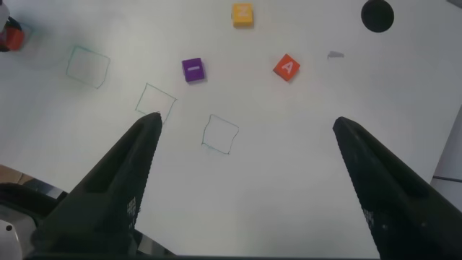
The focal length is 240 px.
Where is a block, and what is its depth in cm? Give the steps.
Pixel: (286, 68)
Edge pixels: (280, 76), (293, 60)
Span in the image = sqrt((293 - 280)^2 + (76 - 60)^2) = 21 px
True span: about 3.2 cm
Depth = focal length * true span / span in the image = 240 * 3.2 / 21 = 36.6 cm
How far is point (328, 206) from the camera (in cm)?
38.2
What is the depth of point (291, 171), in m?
0.380
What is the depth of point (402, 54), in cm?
40.2
